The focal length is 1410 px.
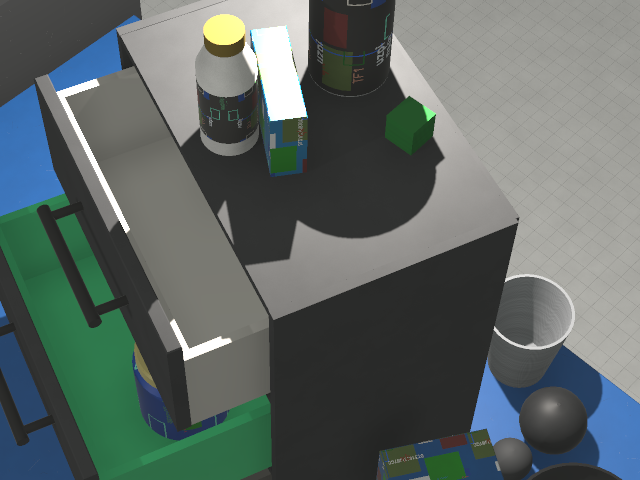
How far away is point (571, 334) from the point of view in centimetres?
251.2

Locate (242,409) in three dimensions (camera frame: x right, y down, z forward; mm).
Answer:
(-69, 152, 1264)

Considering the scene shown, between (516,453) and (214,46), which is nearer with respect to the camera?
(214,46)

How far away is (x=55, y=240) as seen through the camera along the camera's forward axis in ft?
3.688

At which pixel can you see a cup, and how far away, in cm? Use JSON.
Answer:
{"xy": [530, 324], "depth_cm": 145.8}

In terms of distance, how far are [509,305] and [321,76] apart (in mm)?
421

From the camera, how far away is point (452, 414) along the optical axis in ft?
4.233

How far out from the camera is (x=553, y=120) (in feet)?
9.164

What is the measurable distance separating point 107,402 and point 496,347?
389 millimetres

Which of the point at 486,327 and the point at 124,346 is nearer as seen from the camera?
the point at 486,327

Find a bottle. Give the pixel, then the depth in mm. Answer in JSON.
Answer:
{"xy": [227, 88], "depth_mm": 1027}

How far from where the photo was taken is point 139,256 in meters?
1.078

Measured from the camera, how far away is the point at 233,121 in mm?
1058

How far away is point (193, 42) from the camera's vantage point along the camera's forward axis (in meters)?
1.159

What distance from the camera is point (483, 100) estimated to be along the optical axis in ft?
9.250

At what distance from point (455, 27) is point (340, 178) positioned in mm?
1910

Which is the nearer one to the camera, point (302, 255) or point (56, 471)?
point (302, 255)

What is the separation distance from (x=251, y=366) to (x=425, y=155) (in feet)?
0.694

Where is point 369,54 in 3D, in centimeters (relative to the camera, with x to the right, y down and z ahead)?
(3.8, -14.3, 108.7)
